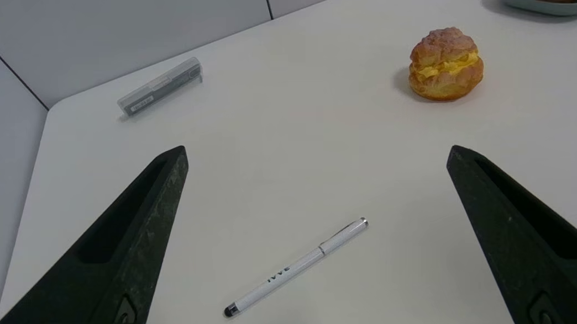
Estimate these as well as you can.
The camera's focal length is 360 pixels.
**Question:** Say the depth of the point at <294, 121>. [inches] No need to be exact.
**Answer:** Approximately 17 in.

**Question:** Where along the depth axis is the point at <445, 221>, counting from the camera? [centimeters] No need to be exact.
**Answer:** Close to 30 cm.

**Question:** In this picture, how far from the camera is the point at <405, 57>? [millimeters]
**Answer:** The point at <405, 57> sits about 457 mm away.

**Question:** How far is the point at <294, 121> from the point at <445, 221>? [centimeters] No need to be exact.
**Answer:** The distance is about 20 cm.

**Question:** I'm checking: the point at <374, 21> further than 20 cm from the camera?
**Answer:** Yes

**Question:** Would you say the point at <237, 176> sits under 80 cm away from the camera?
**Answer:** Yes

